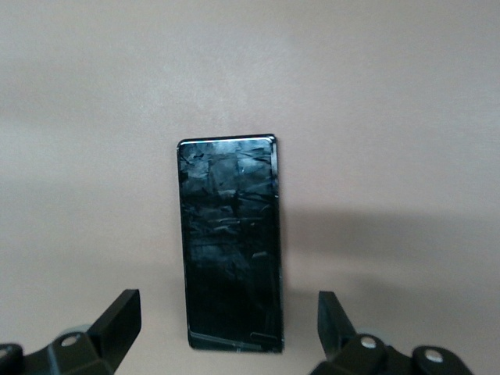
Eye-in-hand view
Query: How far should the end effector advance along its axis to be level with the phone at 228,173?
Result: 0.059m
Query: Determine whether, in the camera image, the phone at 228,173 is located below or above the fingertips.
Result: above
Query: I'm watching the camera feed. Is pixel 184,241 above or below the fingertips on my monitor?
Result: above
